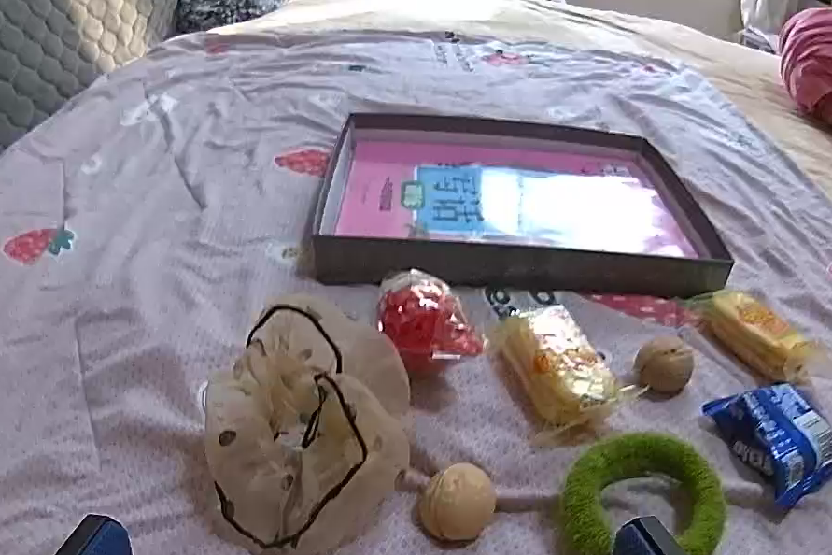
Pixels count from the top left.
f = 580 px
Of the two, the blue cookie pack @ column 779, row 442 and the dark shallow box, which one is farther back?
the dark shallow box
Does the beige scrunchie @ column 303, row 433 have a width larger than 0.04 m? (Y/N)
Y
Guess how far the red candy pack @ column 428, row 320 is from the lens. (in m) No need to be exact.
0.28 m
